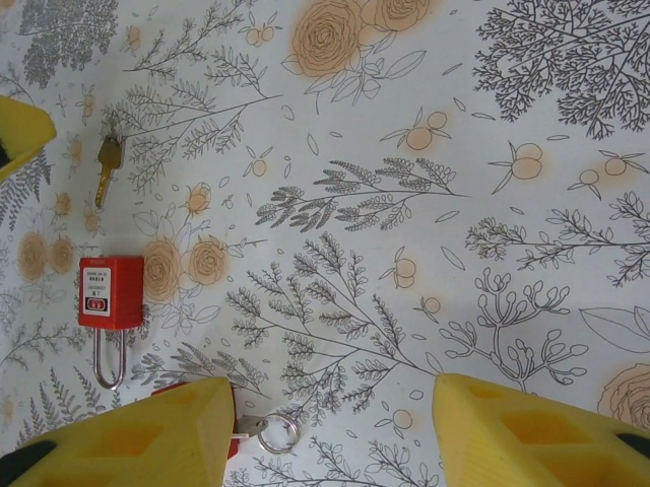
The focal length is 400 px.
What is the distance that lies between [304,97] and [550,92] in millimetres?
117

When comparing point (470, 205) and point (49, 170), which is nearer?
point (470, 205)

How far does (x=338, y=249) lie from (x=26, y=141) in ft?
0.566

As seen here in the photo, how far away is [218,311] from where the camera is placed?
0.761 feet

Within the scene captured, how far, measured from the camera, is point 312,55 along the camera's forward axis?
0.210 meters

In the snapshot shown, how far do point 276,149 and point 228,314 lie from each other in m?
0.097

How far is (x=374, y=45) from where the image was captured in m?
0.194

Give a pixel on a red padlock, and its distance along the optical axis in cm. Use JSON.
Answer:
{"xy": [110, 292], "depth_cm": 24.5}

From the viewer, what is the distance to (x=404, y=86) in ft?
0.612

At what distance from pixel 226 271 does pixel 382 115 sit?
4.79 inches

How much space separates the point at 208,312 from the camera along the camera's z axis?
235mm

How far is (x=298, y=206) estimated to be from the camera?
0.690ft

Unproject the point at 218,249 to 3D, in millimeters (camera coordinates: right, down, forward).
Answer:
(-64, 3, 233)

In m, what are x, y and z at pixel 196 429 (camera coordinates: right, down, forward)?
(-0.024, 0.034, 0.071)

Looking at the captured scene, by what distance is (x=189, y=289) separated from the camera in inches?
9.55

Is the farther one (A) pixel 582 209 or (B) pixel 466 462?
(A) pixel 582 209

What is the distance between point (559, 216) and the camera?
15.7cm

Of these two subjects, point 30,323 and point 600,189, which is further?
point 30,323
